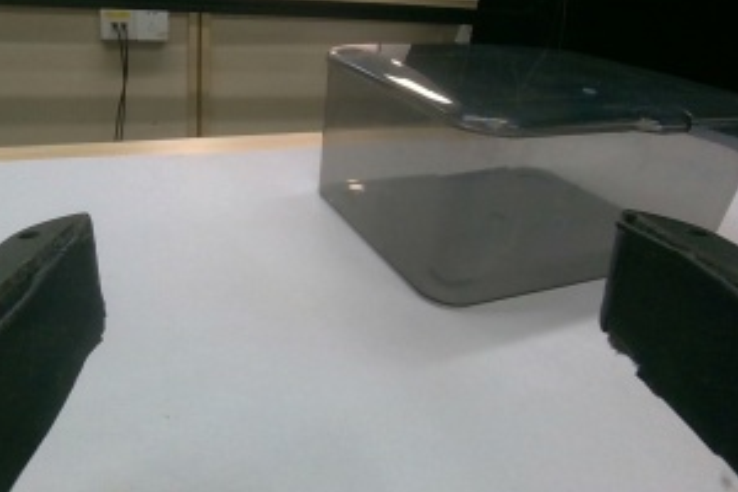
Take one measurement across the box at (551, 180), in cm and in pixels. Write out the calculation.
Real size: about 25.0 cm
Opposite edges: (323, 164), (733, 193)
Size in pixels = sqrt((733 - 323)^2 + (193 - 164)^2) = 411 px
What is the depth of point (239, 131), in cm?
166.9
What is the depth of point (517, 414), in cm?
21.5
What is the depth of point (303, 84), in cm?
168.0
